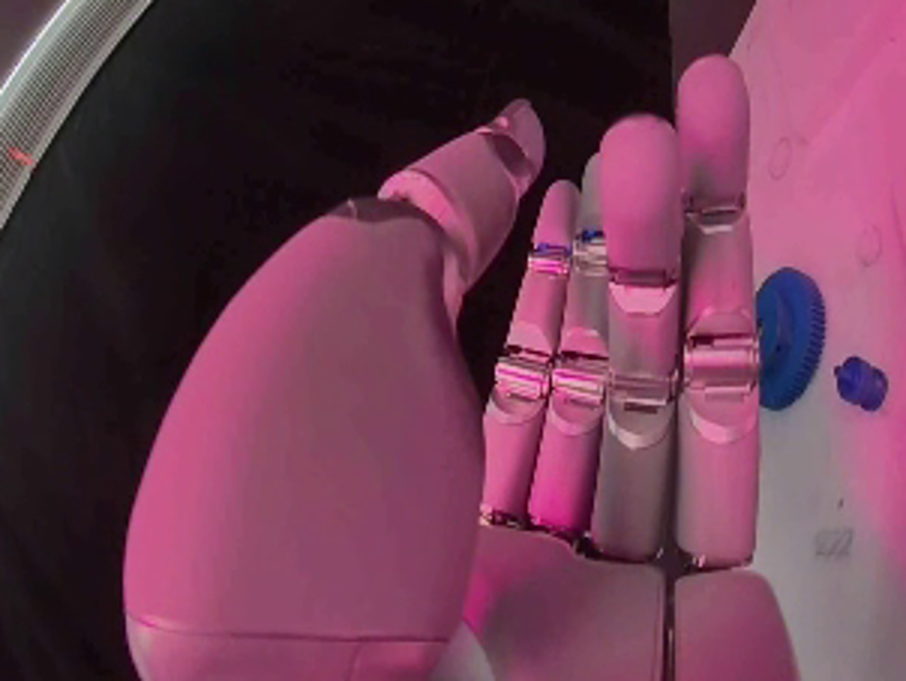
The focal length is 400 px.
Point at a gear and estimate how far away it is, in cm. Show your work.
Location: (790, 334)
Edge pixels: (790, 268), (790, 406)
Apparent size = 406 - 268 = 138 px
True size ≈ 5.6 cm
Distance from the camera = focal length · true size / apparent size = 400 · 5.6 / 138 = 16.2 cm
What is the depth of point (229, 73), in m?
0.901
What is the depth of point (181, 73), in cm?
92.2
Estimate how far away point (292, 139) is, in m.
0.816
